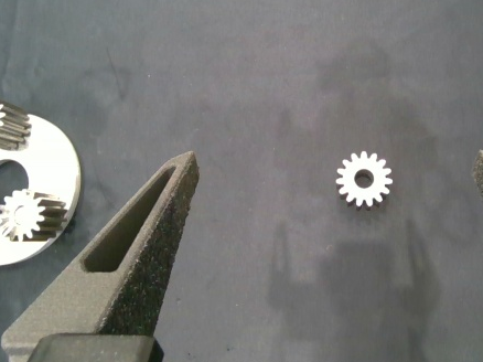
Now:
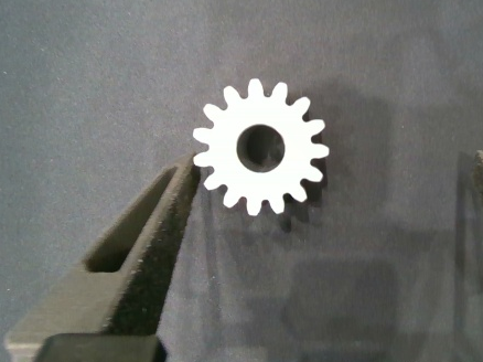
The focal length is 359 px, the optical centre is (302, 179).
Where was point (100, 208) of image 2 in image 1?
[283, 206]
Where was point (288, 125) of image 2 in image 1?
[376, 170]
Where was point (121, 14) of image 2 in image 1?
[305, 125]
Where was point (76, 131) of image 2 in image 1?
[278, 171]
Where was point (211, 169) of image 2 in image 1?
[335, 192]
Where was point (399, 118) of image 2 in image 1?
[425, 175]
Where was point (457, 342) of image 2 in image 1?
[456, 294]
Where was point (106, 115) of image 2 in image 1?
[292, 165]
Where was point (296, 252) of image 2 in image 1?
[372, 235]
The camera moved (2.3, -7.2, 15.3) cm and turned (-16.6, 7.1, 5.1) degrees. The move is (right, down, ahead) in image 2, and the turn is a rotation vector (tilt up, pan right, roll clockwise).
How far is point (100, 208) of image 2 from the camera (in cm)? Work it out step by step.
Match in image 1: (283, 206)
Lens distortion: small
Corrected for the turn = (283, 206) rotated by (16.6, -7.1, -5.1) degrees = (235, 104)
Shift in x = 235 − 100 = 135 px
Pixels from centre = 235 − 302 = -67 px
Depth = (focal length × move right − pixels from centre × move ahead) ÷ shift = (359 × 2.3 − (-67) × 15.3) ÷ 135 = (825.7 − (-1025.1)) ÷ 135 = 1850.8 ÷ 135 = 13.7 cm
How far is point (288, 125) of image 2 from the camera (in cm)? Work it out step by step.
Match in image 1: (376, 170)
Lens distortion: small
Corrected for the turn = (376, 170) rotated by (16.6, -7.1, -5.1) degrees = (327, 58)
Shift in y = 58 − 125 = -67 px
Pixels from centre = 58 − 179 = -121 px
Depth = (focal length × move down − pixels from centre × move ahead) ÷ shift = (359 × (-7.2) − (-121) × 15.3) ÷ (-67) = (-2584.8 − (-1851.3)) ÷ (-67) = -733.5 ÷ (-67) = 10.9 cm
